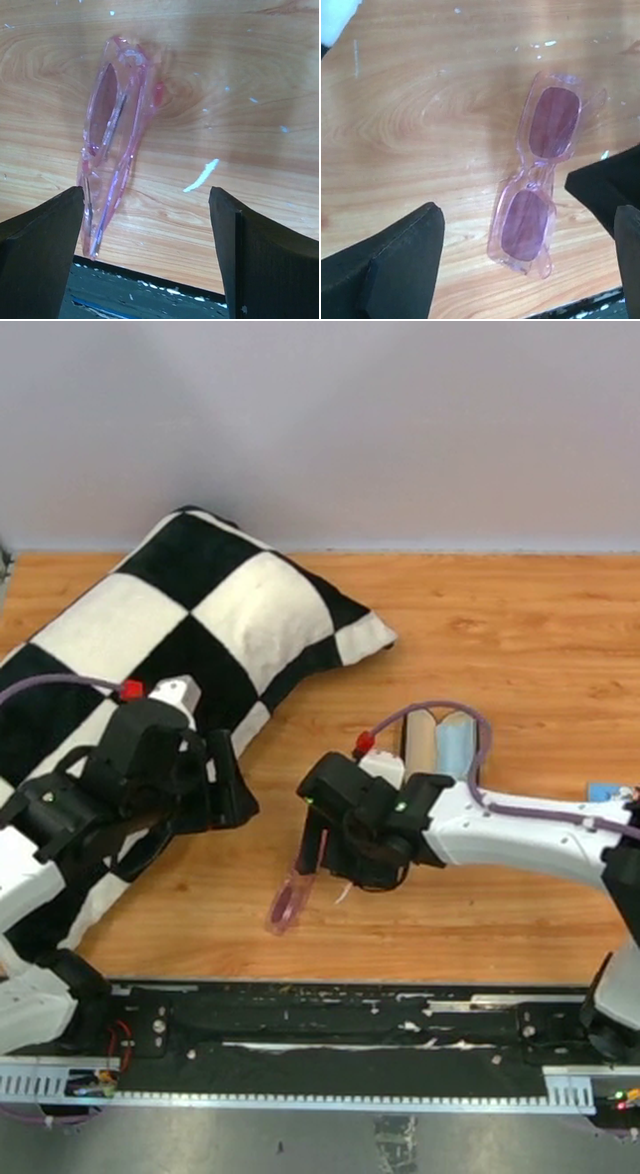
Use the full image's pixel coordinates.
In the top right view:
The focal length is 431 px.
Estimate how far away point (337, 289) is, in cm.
7.5
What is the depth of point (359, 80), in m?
0.263
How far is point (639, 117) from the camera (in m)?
0.354
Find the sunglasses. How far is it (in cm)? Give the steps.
Position in the image: (536, 173)
Endpoints: (511, 270), (573, 75)
Span in the image = sqrt((573 - 511)^2 + (270 - 75)^2) = 205 px
True span ≈ 15.5 cm
Distance = focal length * true span / span in the image = 431 * 15.5 / 205 = 32.6 cm
